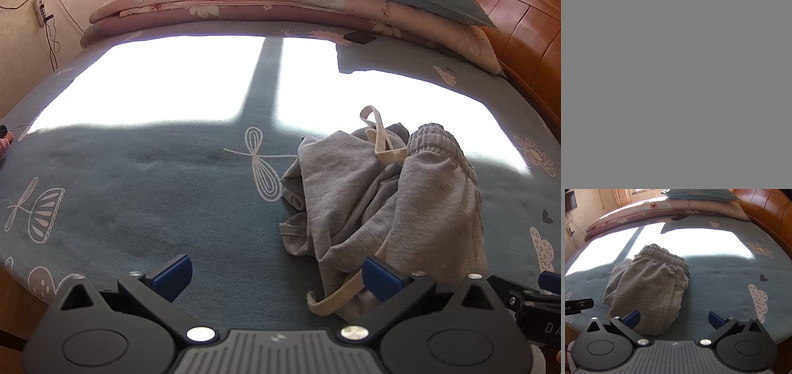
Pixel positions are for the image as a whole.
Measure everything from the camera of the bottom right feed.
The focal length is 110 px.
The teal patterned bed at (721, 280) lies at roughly 318 mm from the camera.
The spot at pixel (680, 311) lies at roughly 267 mm from the camera.
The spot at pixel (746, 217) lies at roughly 697 mm from the camera.
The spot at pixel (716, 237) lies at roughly 493 mm from the camera.
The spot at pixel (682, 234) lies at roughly 532 mm from the camera.
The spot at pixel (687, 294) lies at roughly 297 mm from the camera.
